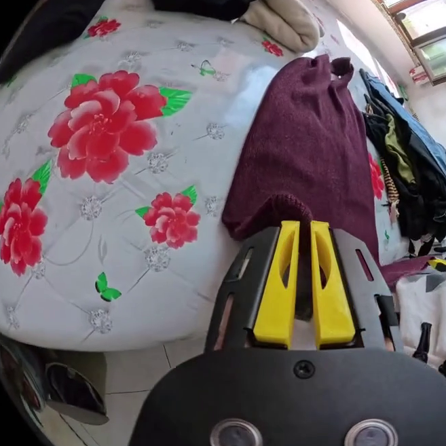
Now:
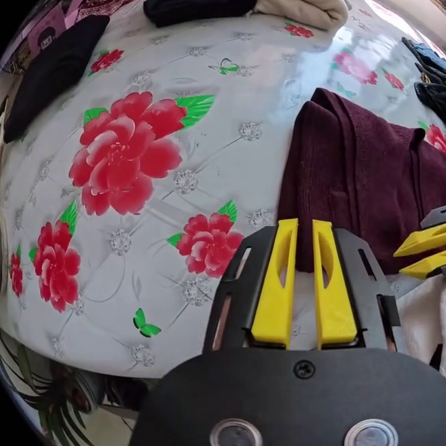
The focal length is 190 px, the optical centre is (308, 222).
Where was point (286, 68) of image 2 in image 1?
[254, 81]
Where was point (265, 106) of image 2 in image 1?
[230, 112]
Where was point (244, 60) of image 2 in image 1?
[221, 66]
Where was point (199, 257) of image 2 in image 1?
[162, 229]
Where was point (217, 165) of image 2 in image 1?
[185, 154]
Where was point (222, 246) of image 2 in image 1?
[182, 222]
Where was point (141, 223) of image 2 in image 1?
[113, 193]
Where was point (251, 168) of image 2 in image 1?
[212, 161]
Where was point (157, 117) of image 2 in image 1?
[141, 99]
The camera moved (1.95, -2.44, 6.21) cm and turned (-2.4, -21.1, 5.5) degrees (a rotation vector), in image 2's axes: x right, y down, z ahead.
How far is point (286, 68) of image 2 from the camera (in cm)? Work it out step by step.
Match in image 1: (254, 81)
Lens distortion: too large to triangulate
Depth by eye ≈ 27.5 cm
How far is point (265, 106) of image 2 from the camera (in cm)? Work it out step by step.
Match in image 1: (230, 112)
Lens distortion: too large to triangulate
Depth by eye ≈ 24.3 cm
